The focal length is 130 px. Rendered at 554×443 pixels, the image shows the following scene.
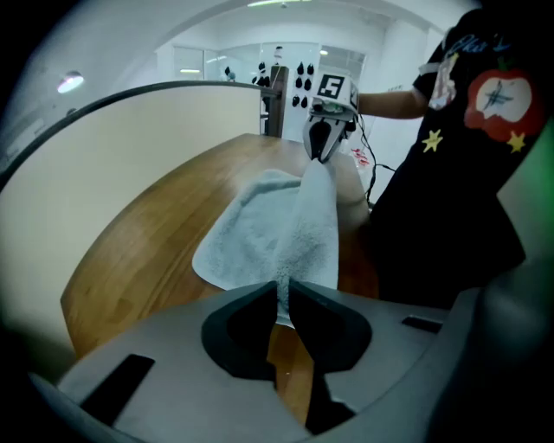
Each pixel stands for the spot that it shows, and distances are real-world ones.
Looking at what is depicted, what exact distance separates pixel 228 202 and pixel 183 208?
4.11 inches

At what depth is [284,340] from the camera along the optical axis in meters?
0.122

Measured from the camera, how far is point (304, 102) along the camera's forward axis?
7.112 feet

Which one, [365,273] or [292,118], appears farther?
[292,118]

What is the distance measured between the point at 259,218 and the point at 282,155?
1.074 ft

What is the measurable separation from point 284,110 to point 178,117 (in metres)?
1.249

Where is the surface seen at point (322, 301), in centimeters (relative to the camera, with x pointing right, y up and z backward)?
(2.6, -4.9, -6.9)

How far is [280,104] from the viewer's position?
103.9 centimetres

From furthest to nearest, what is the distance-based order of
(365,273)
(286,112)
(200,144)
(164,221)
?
(286,112), (200,144), (164,221), (365,273)

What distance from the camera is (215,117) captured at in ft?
1.367

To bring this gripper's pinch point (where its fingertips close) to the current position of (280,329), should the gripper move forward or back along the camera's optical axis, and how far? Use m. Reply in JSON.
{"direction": "forward", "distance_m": 0.021}

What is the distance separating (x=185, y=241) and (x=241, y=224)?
0.344ft

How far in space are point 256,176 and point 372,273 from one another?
0.341 meters

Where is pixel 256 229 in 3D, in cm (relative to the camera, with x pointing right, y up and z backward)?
(-3.9, -1.7, -22.2)

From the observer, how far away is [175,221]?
0.724ft

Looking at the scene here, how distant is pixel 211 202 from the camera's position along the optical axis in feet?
0.864

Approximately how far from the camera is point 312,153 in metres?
0.268

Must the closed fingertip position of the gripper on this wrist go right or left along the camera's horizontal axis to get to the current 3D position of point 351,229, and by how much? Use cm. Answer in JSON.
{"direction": "right", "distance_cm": 14.1}

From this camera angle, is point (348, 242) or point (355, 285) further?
point (348, 242)

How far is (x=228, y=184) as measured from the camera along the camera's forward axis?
30.9cm

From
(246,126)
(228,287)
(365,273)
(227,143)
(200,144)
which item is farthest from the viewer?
(246,126)

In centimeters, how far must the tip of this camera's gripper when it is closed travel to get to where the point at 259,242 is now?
10.5

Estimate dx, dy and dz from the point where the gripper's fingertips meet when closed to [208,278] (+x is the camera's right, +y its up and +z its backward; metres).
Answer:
(-0.109, -0.030, -0.053)

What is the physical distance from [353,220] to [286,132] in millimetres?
3211

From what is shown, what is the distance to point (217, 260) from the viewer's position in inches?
7.06

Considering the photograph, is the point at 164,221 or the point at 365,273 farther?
the point at 164,221

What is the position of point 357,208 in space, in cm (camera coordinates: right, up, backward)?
(19.2, 2.9, -29.4)
